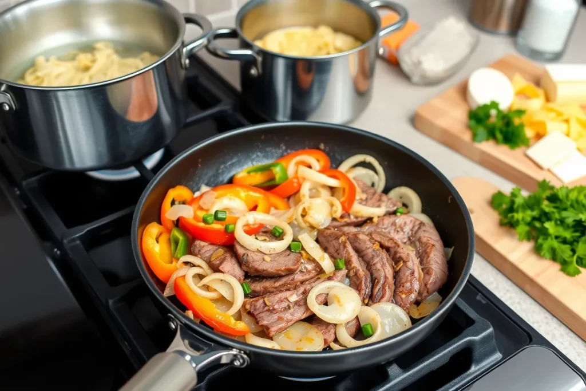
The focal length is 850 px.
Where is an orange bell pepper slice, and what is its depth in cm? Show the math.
Location: (208, 310)
Edge pixels: (174, 286), (244, 335)
Size in pixels = √((244 - 174)² + (335 - 286)²) = 85 px
Actual size ≈ 6.8 cm
Distance from the camera = focal length · actual size / size in pixels = 850 · 6.8 / 85 = 68.0 cm
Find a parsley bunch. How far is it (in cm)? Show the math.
Location: (497, 125)
Edge pixels: (468, 115), (529, 139)
Size in pixels = √((529 - 468)² + (139 - 115)²) = 66 px
Actual size ≈ 7.1 cm
Distance from the camera = focal length · actual size / size in pixels = 850 · 7.1 / 66 = 91.4 cm
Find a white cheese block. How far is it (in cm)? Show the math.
Location: (551, 149)
Edge pixels: (529, 157), (575, 141)
Size in pixels = √((575 - 529)² + (157 - 141)²) = 49 px
Actual size ≈ 5.1 cm
Distance from the camera = focal length · actual size / size in pixels = 850 · 5.1 / 49 = 88.5 cm
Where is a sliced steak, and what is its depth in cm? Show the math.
Location: (285, 309)
Edge pixels: (256, 319), (345, 276)
Size in pixels = √((345 - 256)² + (319 - 276)²) = 99 px
Actual size ≈ 8.2 cm
Distance from the camera = focal length · actual size / size in pixels = 850 · 8.2 / 99 = 70.4 cm
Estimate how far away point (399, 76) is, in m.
1.053
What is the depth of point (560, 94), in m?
0.967
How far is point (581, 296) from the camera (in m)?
0.768
